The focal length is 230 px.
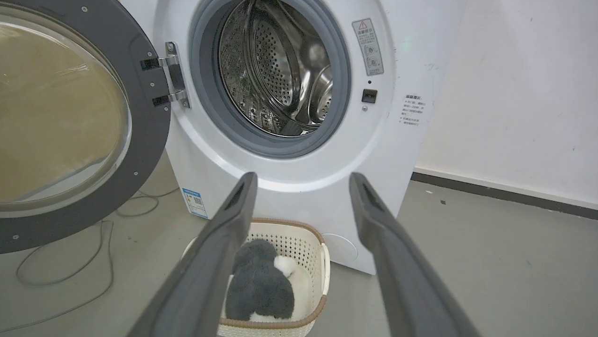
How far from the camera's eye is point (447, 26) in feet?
0.929

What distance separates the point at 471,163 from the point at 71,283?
1.326 m

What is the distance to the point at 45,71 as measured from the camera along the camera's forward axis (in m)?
0.292

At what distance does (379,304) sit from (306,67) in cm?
71.9

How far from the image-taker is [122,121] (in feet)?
1.276

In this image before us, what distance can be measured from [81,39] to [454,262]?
0.981m

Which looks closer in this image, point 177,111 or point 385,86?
point 385,86

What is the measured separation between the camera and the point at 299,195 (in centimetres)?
53.8

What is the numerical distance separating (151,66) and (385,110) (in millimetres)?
452

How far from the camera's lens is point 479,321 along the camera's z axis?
0.523 metres

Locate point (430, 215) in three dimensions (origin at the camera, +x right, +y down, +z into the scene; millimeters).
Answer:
(467, 167, 814)

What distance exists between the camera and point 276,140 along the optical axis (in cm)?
51.9

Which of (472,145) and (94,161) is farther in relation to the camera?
(472,145)

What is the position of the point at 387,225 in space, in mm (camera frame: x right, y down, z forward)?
(31, 20, 80)

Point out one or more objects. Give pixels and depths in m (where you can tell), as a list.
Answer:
- door (143,121): 0.459 m
- cable (92,262)

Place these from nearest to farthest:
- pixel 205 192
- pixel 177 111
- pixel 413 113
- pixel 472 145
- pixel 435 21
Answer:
1. pixel 435 21
2. pixel 413 113
3. pixel 177 111
4. pixel 205 192
5. pixel 472 145

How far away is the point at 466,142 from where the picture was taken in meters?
0.809

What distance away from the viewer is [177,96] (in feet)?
1.675
